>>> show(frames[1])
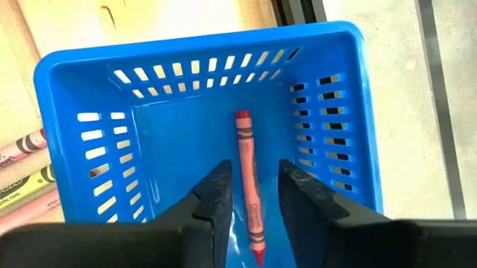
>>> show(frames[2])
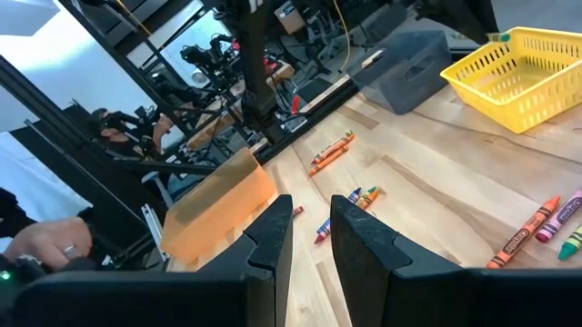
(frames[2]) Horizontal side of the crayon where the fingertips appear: left
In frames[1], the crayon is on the left.
